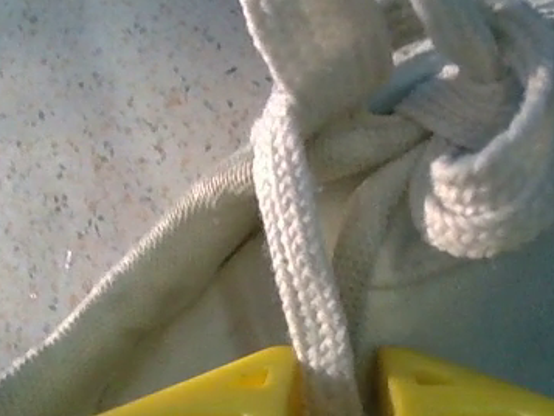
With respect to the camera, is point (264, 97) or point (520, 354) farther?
point (264, 97)

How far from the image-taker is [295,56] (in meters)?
0.08

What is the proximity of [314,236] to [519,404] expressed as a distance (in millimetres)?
33

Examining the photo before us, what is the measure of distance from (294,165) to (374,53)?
0.02 meters

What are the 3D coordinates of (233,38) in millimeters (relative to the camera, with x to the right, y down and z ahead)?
(-16, -62, 218)

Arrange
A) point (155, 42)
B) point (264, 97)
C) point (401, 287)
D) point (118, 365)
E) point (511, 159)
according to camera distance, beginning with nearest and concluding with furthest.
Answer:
point (511, 159) → point (401, 287) → point (118, 365) → point (264, 97) → point (155, 42)

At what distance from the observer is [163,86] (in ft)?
0.74

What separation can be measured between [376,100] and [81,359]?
0.254 ft

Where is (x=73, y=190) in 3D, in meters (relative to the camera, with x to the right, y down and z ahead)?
(-0.074, -0.007, 0.229)

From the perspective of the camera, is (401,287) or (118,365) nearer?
(401,287)

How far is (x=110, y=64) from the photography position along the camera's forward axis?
0.779 ft

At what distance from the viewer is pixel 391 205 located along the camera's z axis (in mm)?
91

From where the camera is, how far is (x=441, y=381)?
79mm

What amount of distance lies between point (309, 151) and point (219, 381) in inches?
1.36

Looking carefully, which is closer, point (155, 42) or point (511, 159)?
point (511, 159)

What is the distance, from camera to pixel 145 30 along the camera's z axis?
9.26 inches

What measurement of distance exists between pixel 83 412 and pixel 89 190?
11.0cm

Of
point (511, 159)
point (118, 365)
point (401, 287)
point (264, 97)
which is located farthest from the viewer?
point (264, 97)

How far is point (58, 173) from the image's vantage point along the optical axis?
23.4 cm

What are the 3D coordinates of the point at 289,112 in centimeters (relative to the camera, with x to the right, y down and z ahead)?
(0.2, -1.4, 8.5)

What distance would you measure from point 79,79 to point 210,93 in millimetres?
60

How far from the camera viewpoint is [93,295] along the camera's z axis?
0.405 ft

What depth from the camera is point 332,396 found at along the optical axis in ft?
0.28
